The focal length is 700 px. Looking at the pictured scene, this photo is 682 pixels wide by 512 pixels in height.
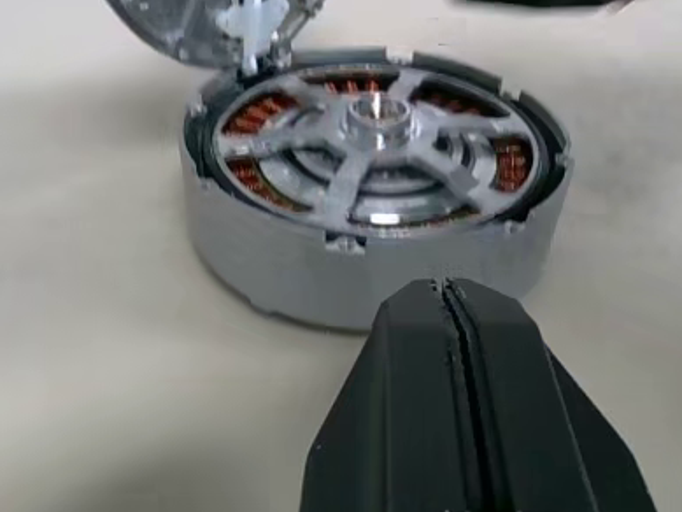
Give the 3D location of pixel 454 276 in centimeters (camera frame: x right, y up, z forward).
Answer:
(2.4, -0.4, 14.2)

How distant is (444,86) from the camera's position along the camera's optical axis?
0.630 feet

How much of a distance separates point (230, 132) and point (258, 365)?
6.2 cm

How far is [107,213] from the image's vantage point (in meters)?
0.181

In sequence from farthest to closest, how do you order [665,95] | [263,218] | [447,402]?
[665,95], [263,218], [447,402]

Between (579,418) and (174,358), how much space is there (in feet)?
0.312

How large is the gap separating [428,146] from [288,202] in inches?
1.55

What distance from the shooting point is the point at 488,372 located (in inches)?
2.68

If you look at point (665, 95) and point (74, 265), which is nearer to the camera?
point (74, 265)

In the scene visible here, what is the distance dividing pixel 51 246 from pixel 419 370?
0.127m

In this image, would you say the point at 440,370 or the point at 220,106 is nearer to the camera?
the point at 440,370

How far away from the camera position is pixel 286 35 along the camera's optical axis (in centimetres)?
19.3

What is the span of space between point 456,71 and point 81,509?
14.6 cm

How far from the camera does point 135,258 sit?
6.58 inches

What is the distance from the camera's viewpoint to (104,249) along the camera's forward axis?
0.555ft

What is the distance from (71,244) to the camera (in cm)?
16.9

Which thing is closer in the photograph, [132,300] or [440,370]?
[440,370]

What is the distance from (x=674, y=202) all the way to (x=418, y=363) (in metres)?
0.157

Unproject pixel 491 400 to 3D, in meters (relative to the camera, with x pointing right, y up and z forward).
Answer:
(0.014, -0.014, 0.065)

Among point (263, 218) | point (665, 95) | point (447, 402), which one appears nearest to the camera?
point (447, 402)

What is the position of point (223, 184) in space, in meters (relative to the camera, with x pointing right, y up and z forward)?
(-0.026, 0.016, 0.152)

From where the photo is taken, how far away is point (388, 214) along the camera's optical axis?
0.147 metres

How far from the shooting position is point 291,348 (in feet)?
0.481
